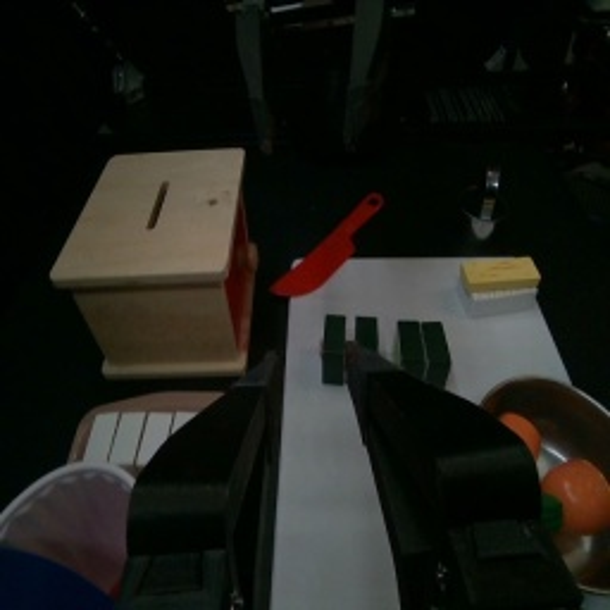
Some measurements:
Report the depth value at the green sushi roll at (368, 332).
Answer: It's 343 mm away.
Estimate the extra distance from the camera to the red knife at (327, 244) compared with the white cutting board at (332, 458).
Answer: Roughly 147 mm.
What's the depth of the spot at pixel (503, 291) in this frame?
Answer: Looks like 384 mm.
